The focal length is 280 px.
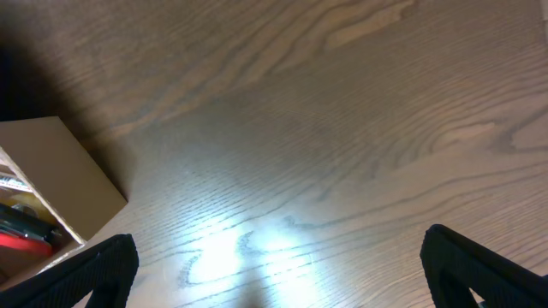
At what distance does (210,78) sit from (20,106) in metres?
0.22

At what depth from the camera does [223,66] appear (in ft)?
1.09

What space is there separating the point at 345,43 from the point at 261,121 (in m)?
0.14

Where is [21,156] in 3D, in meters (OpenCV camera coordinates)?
(-0.231, 0.003, 0.255)

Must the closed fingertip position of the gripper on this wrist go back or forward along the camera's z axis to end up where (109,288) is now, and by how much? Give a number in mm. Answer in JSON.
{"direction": "back", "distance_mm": 26}

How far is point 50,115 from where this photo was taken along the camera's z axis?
0.33 metres

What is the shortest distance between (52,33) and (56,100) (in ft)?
0.24

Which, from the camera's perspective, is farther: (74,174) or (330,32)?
(330,32)

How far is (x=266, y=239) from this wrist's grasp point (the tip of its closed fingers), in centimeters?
30.1

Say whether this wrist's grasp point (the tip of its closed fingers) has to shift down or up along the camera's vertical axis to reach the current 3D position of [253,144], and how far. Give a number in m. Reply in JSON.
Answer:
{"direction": "up", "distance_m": 0.046}

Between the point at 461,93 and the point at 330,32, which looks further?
the point at 461,93

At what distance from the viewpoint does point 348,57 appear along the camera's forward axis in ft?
1.12

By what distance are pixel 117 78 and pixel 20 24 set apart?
11.2 centimetres

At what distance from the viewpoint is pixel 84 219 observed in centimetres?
27.5

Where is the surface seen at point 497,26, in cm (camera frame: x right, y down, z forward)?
(28.7, -16.1, 35.0)

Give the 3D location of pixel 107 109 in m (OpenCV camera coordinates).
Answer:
(-0.197, -0.052, 0.331)

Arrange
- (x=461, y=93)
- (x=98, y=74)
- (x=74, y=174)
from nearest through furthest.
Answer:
(x=74, y=174) < (x=98, y=74) < (x=461, y=93)

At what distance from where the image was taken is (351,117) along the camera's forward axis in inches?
14.09

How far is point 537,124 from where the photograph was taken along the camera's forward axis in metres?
0.38

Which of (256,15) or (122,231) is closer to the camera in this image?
(256,15)

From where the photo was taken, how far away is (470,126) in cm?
37.4

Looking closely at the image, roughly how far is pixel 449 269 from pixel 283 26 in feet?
1.04

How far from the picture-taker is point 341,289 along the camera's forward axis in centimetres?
41.1

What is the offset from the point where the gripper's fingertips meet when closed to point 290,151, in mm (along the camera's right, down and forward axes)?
(25, -37, 266)

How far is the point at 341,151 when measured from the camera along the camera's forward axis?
366mm

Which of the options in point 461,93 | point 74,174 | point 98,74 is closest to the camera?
point 74,174

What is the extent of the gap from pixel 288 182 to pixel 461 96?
0.26 meters
